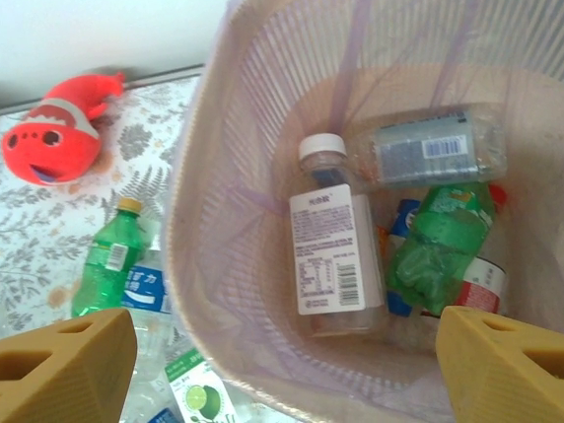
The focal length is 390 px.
Which direction, as seen by the camera, would carry the green bottle at column 453, row 223 toward the red plush toy rather than away from it: right or left?

Left

Going sideways from the left border of the picture to the red plush toy, would the path cross the green bottle at column 453, row 223's horizontal position?

No

Which would a lidar pulse from the camera bounce back from later: the red plush toy or the green bottle at column 453, row 223?

The red plush toy

Suppose one were moved onto the camera's line of sight to the other, both keeping their distances. Which of the red plush toy or the green bottle at column 453, row 223 would do the blocking?

The green bottle

Which way should a virtual pan shift the view, left or right, so that the blue cap at column 402, row 312 drifts toward the edge?

Left

Which of the blue cap at column 402, row 312 or the red plush toy leaves more empty space between itself and the bottom of the image?

The red plush toy

